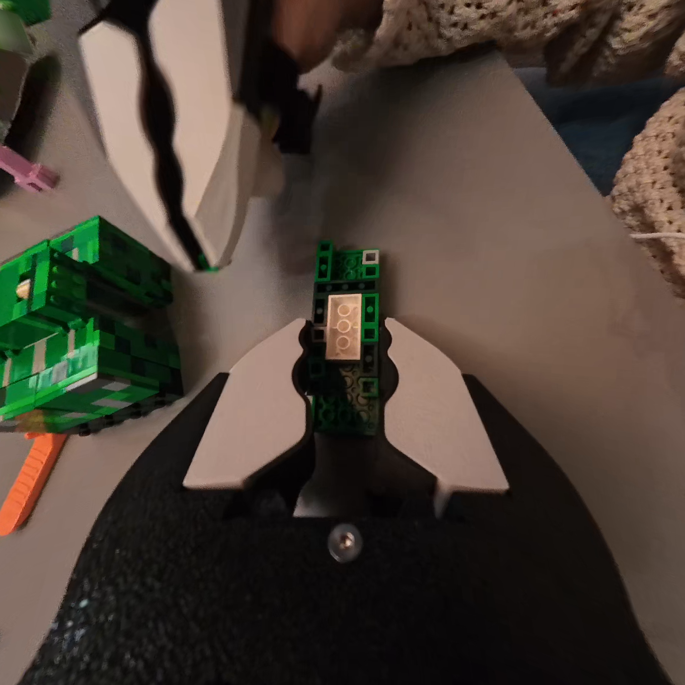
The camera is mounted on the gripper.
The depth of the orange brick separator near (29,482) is 6.4 in.
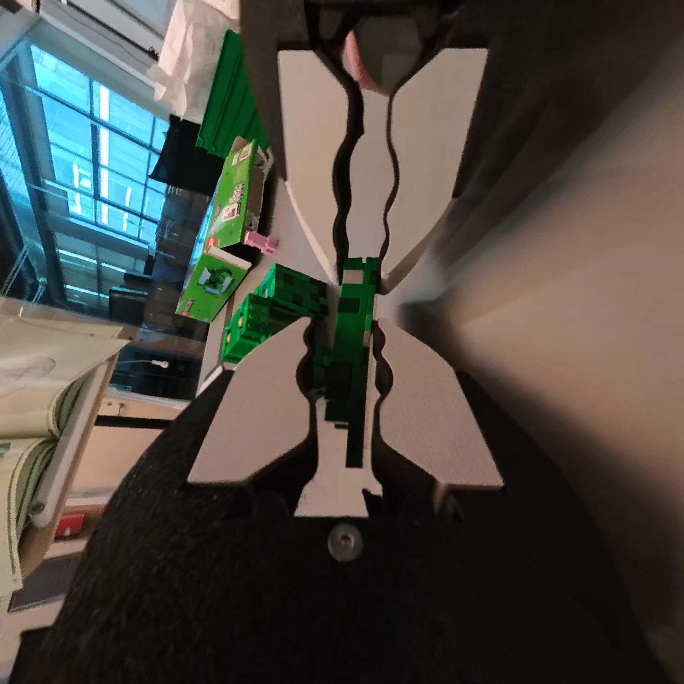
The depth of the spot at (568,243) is 4.1 in.
